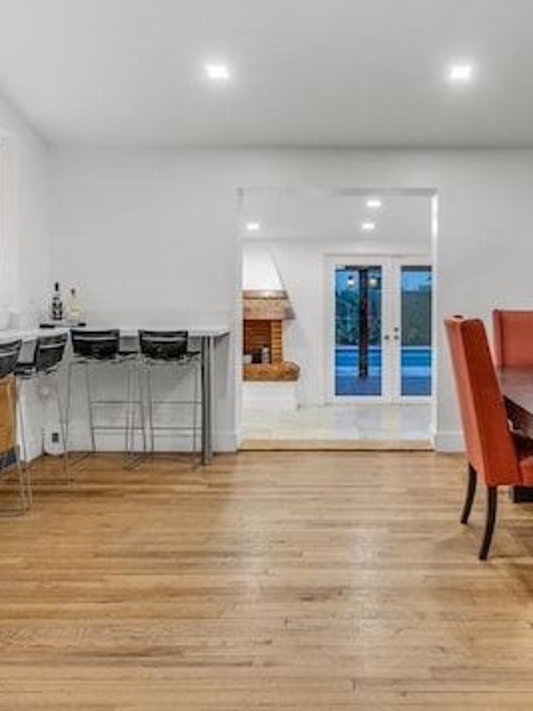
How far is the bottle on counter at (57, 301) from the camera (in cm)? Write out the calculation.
Edges: (58, 281), (55, 322)
Actual size ≈ 32.6 cm
Size in pixels = √((58 - 55)² + (322 - 281)²) = 41 px
Focal length ≈ 630 px
Depth = focal length · actual size / size in pixels = 630 · 32.6 / 41 = 500.9 cm
